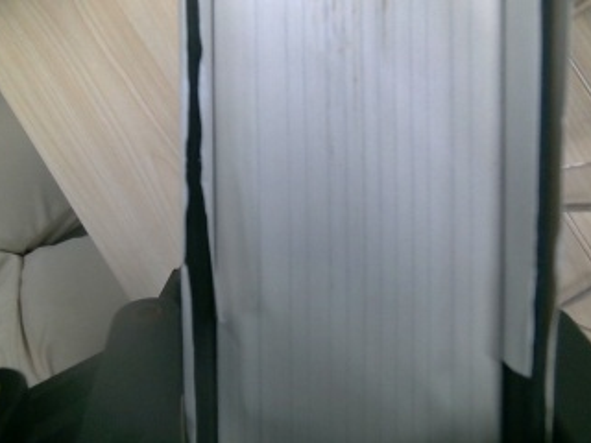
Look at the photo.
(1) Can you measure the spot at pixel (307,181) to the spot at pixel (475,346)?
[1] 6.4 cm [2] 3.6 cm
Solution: 2
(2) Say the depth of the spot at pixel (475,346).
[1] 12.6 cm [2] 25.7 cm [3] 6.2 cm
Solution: 3
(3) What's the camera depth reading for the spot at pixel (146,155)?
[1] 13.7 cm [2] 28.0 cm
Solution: 2
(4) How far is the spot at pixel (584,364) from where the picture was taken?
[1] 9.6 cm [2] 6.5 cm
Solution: 2
